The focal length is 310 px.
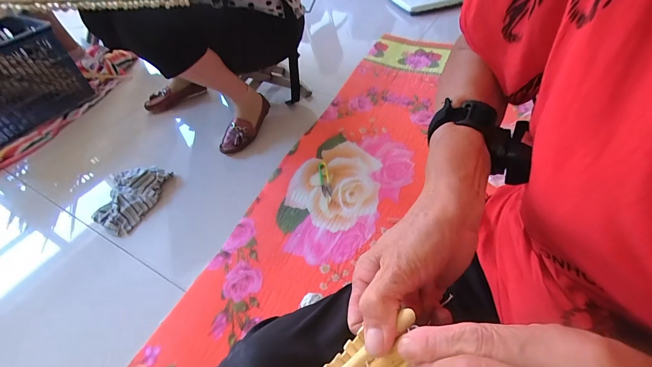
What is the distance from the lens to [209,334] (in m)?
0.597

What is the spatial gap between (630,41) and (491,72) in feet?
0.459

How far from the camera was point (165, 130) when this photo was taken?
48.31 inches

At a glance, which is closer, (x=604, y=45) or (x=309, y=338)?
(x=604, y=45)

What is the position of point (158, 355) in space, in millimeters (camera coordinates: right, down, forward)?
(-309, 318, 578)

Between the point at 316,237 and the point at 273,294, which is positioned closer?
the point at 273,294

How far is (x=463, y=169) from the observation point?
0.822 ft

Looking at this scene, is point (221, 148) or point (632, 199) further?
point (221, 148)

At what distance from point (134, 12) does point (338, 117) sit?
0.576 meters

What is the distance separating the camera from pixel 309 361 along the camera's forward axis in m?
0.271

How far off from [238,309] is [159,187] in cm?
44.2

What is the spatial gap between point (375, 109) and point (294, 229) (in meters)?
0.494

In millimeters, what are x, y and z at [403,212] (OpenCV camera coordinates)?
(185, 70, 749)

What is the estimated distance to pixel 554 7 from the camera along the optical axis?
22.1 cm

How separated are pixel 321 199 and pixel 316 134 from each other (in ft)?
0.762

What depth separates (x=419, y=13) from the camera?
1.598m

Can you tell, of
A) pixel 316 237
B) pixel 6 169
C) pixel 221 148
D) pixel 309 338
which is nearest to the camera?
pixel 309 338

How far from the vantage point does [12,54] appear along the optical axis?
976 mm

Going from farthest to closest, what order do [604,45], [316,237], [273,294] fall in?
[316,237] → [273,294] → [604,45]

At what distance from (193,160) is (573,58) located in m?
1.290

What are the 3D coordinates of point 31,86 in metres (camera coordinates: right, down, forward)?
(-0.984, -0.323, 1.044)

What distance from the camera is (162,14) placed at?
2.055ft

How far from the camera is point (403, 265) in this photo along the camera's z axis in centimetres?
20.7
